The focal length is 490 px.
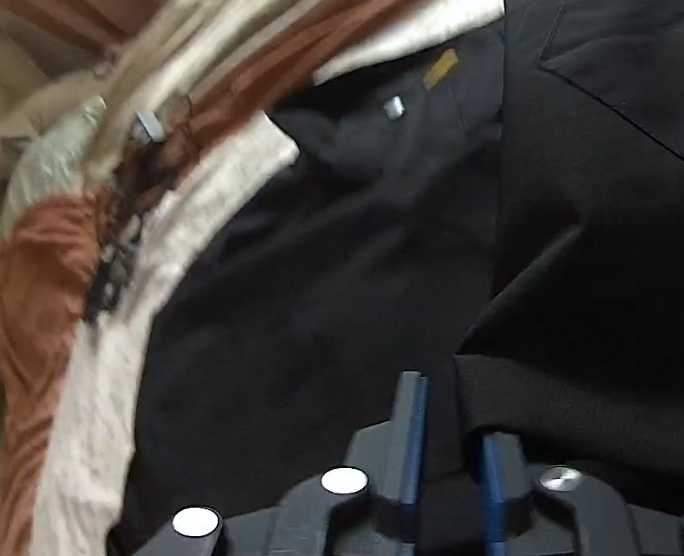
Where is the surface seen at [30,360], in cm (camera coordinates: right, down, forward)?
(-57.0, 14.7, 74.4)

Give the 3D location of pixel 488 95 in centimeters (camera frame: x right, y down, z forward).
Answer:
(8.7, -11.3, 27.8)

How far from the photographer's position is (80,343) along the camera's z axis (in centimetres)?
67.4

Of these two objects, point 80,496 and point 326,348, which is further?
point 80,496

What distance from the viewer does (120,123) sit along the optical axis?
2.934ft

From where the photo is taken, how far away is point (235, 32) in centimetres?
68.0

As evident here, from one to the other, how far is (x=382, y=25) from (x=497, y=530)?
0.495 meters

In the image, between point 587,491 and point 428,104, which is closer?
point 587,491

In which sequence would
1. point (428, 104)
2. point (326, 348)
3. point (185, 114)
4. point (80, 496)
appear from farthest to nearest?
point (185, 114)
point (80, 496)
point (428, 104)
point (326, 348)

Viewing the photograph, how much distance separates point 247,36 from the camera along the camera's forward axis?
63.3 cm

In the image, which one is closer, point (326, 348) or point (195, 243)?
point (326, 348)

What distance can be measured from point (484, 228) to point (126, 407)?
15.70 inches

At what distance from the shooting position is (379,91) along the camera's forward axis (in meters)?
0.356

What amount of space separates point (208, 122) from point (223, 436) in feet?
1.563

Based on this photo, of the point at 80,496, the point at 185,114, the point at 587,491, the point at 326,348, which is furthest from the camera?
the point at 185,114

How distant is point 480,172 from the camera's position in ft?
0.826

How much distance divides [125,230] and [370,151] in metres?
0.513

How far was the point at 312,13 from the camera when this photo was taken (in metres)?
0.543

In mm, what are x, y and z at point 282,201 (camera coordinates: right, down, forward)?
(-45, -56, 360)

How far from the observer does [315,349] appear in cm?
26.3

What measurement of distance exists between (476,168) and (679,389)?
174 mm

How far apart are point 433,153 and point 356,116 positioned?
98 millimetres

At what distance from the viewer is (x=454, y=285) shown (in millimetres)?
227
